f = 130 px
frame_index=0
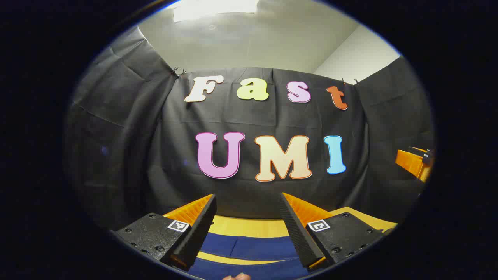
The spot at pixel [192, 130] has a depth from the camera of 0.692 metres.
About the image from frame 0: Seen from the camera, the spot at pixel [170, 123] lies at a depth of 0.707 metres.
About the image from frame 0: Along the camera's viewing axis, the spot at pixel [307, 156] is 0.627 metres out.
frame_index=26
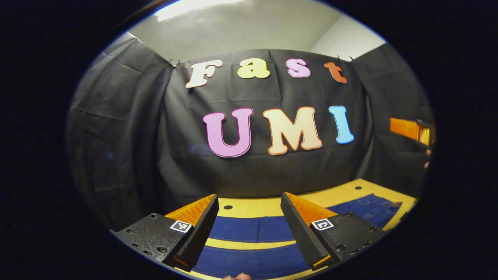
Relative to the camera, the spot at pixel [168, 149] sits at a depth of 0.699 metres.
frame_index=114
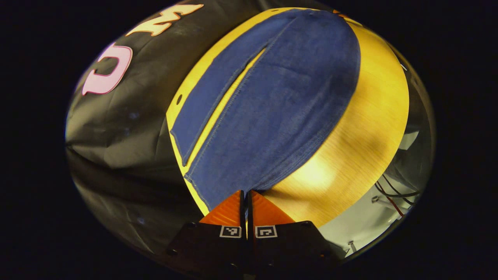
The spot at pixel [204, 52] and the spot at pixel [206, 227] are 0.718 metres apart.
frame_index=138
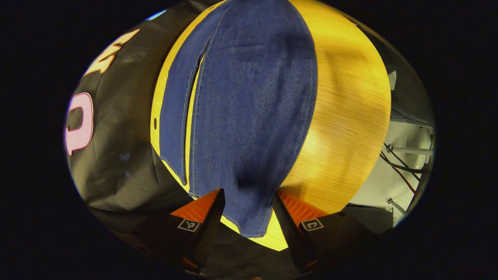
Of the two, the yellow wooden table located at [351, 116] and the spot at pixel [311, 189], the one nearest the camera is the yellow wooden table located at [351, 116].
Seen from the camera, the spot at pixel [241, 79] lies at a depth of 0.136 metres.
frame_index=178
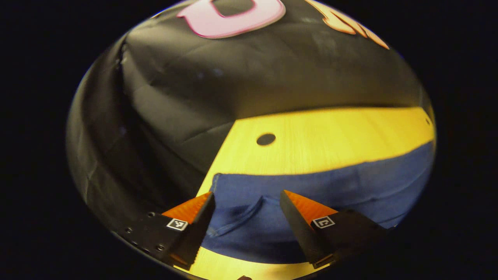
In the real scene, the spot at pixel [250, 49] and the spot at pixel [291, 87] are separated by 0.180 metres, point to point.
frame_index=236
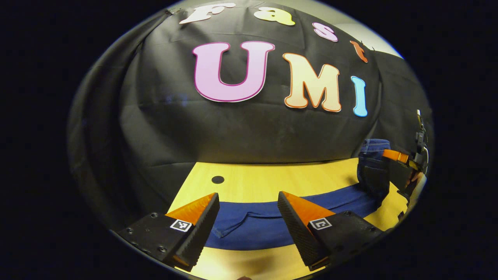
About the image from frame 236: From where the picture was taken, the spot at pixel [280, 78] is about 0.384 metres away.
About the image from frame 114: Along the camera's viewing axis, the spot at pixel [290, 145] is 0.140 metres out.
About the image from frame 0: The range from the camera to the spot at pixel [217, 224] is 0.572 metres.
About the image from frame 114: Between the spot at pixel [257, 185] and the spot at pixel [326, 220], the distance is 0.105 metres.
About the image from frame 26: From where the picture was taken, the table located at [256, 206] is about 0.635 metres away.
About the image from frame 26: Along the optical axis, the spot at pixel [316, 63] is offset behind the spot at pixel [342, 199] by 0.128 metres.
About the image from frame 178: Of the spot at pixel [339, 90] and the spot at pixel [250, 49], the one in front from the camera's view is the spot at pixel [250, 49].
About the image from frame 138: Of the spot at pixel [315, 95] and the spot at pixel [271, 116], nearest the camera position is the spot at pixel [315, 95].
